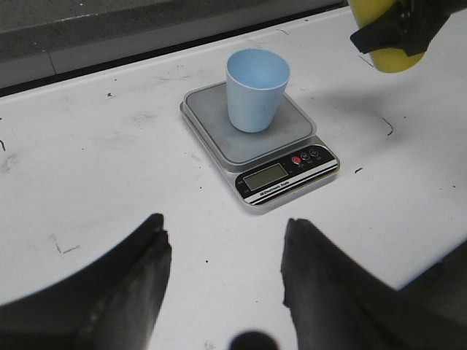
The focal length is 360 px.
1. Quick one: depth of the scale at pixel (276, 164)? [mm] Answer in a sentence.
From the viewpoint of this photo, the scale at pixel (276, 164) is 449 millimeters away.
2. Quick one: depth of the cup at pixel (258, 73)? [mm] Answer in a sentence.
From the viewpoint of this photo, the cup at pixel (258, 73) is 451 millimeters away.
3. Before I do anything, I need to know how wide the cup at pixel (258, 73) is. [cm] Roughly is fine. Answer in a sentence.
The true width of the cup at pixel (258, 73) is 7 centimeters.
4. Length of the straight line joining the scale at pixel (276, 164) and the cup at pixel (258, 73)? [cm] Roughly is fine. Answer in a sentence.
The distance separating the scale at pixel (276, 164) and the cup at pixel (258, 73) is roughly 12 centimeters.
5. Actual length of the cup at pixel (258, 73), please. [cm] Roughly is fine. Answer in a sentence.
At full length, the cup at pixel (258, 73) measures close to 10 centimeters.
